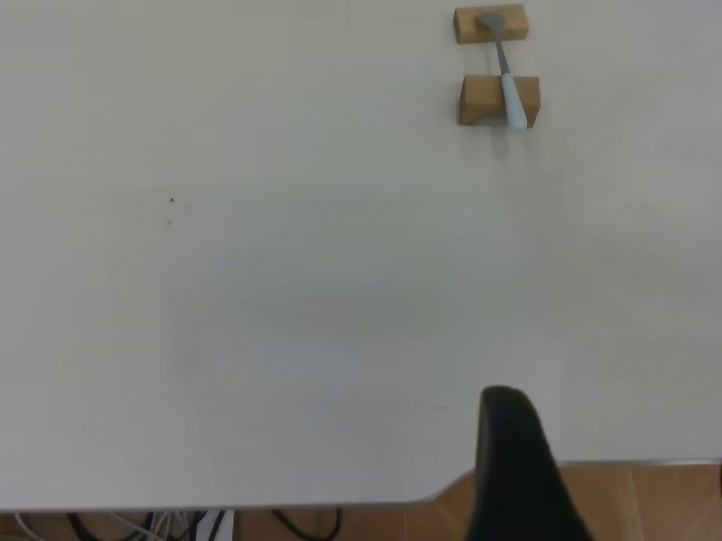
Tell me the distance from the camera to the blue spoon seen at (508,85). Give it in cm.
54.8
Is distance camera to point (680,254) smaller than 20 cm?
no
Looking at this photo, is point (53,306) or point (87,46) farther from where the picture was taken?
point (87,46)
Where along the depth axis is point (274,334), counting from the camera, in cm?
49.5
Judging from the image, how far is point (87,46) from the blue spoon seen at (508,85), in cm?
36.8
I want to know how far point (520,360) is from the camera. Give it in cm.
48.7
